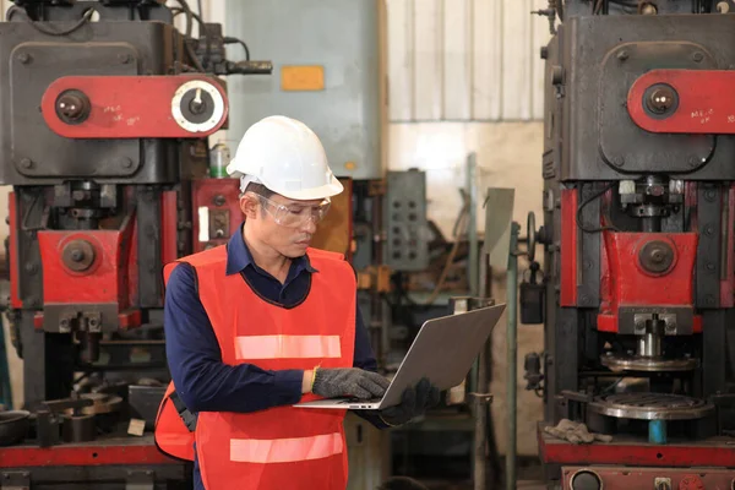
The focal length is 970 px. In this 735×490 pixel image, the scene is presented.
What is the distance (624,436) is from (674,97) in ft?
3.35

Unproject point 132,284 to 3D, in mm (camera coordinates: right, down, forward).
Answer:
(-744, 126, 3094)

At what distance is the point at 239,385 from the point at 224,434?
0.17 meters

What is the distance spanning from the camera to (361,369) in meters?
2.00

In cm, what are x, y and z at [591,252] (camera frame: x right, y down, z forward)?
(69, 2, 300)

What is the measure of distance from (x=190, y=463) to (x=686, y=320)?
1.54 metres

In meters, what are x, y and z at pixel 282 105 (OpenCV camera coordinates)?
(-0.36, -0.58, 4.07)

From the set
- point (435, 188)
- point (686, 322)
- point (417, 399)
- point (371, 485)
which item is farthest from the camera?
point (435, 188)

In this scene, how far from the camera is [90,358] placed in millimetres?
3096

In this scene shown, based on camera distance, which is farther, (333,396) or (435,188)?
(435,188)

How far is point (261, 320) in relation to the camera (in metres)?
1.98

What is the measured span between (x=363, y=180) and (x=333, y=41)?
25.1 inches

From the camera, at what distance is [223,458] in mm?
1962

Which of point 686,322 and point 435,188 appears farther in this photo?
point 435,188

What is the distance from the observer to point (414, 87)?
193 inches

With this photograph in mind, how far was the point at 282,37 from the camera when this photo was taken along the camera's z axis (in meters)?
4.02

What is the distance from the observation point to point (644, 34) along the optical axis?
2.88 metres

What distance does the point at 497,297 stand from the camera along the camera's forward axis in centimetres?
493

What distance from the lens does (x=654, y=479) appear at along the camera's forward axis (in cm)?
273

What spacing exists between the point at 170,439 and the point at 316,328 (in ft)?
1.38

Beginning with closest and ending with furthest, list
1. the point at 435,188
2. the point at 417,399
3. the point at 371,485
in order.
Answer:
1. the point at 417,399
2. the point at 371,485
3. the point at 435,188

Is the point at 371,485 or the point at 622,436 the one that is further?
the point at 371,485

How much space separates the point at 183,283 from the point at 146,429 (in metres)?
1.35
